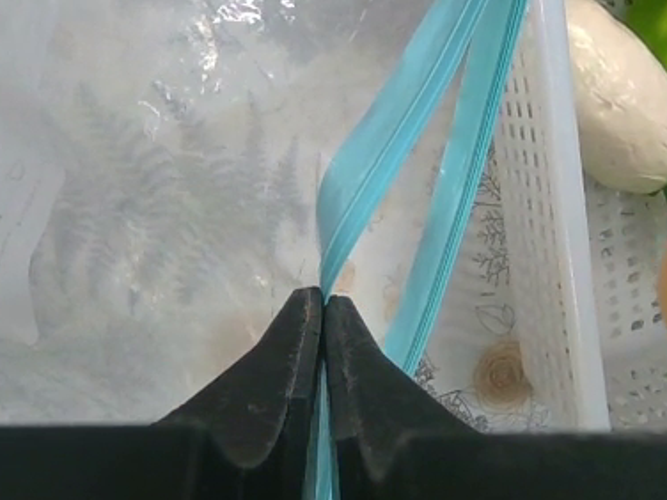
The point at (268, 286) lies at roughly 12.9 inches from the camera.
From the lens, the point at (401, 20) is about 13.0 inches away.
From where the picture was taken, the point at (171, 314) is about 12.4 inches away.
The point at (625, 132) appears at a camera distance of 12.4 inches.
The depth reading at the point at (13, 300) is 11.4 inches.
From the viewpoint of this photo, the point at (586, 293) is 10.4 inches away.
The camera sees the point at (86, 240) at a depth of 11.7 inches.
